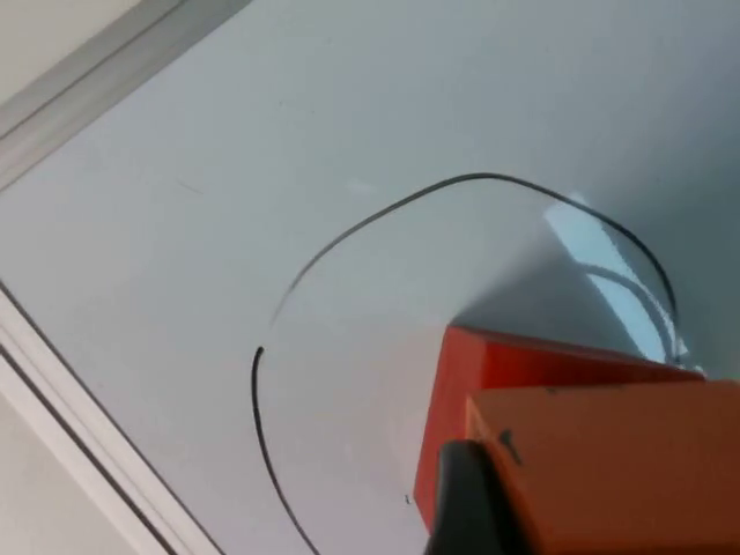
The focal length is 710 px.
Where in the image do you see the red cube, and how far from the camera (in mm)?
[509, 371], 136 mm

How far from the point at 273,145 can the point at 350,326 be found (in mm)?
57

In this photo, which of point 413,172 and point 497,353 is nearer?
point 497,353

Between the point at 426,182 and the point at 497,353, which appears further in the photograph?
the point at 426,182

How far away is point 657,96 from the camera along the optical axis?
0.215 m

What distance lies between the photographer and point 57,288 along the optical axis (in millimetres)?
201

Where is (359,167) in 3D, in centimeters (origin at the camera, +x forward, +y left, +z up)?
(20.7, 0.4, 3.6)

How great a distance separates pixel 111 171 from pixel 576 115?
0.447 ft

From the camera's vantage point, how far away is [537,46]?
211mm

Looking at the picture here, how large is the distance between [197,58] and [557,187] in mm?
111

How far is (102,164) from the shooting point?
202mm

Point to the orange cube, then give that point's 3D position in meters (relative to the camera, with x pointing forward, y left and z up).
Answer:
(624, 474), at (0.091, -0.032, -0.023)

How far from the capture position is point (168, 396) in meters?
0.204

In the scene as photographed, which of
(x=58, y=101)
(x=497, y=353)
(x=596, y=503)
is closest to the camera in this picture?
(x=596, y=503)

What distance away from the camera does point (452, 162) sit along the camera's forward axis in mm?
210

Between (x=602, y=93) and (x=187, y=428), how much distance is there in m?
0.157

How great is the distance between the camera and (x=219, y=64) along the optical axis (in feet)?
0.670

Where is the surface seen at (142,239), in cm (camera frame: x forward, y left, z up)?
(20.3, 6.6, 1.4)

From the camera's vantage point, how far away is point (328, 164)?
207mm
